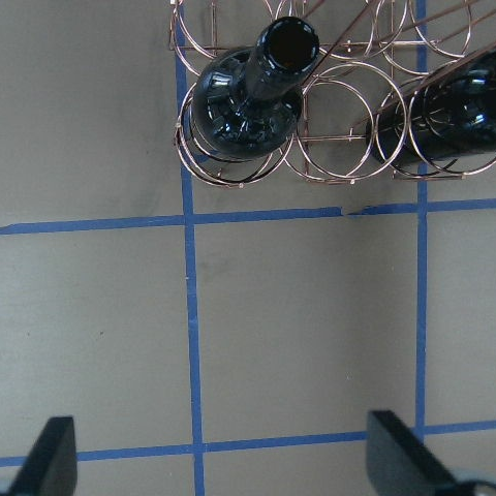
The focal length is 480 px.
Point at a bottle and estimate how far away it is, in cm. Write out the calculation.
Pixel: (247, 95)
Opposite edges: (234, 48), (290, 137)
Size in pixels = sqrt((290 - 234)^2 + (137 - 48)^2) = 105 px
True size: about 6.5 cm
Distance = focal length * true size / size in pixels = 480 * 6.5 / 105 = 29.7 cm
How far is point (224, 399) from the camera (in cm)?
49.5
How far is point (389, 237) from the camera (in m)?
0.48
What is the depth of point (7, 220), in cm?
46.5
